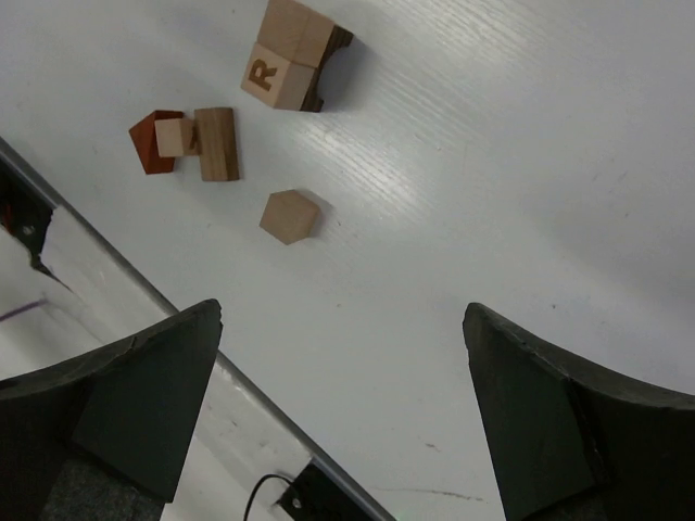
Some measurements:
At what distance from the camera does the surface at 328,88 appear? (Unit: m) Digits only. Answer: 0.309
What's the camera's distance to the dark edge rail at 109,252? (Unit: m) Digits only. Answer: 0.468
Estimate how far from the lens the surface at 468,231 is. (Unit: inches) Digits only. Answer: 11.4
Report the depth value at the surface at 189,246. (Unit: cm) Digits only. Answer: 41.4
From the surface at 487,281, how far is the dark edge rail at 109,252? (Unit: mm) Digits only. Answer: 404
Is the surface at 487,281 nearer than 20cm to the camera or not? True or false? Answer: false
